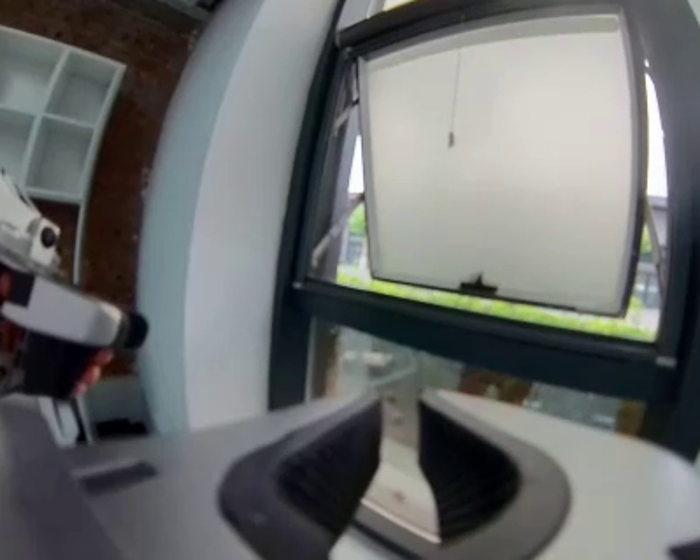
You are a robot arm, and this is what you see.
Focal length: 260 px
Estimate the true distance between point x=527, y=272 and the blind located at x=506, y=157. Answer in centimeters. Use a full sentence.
The real-world distance between point x=527, y=272 and the blind located at x=506, y=157 is approximately 32.3 centimeters.

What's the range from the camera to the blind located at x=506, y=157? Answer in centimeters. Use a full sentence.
Relative to the camera, the blind located at x=506, y=157 sits at a depth of 57.5 centimeters.

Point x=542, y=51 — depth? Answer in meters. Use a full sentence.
The distance between the lens and point x=542, y=51 is 0.416 meters.

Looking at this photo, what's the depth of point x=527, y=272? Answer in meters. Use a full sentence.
Relative to the camera, point x=527, y=272 sits at a depth of 0.621 meters.

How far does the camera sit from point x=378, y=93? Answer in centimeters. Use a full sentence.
The z-distance from the camera to point x=378, y=93 is 76.8 centimeters.

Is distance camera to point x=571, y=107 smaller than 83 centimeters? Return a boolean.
True

